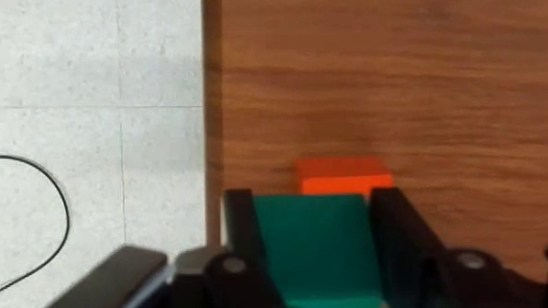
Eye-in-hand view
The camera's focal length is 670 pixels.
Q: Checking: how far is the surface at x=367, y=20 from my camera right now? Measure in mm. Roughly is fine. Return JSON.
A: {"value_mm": 236}
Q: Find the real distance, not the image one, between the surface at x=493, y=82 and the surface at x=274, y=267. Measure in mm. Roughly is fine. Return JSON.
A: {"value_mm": 121}
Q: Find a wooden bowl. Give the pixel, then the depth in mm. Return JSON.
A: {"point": null, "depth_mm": null}
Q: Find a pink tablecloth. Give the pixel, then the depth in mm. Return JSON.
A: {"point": null, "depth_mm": null}
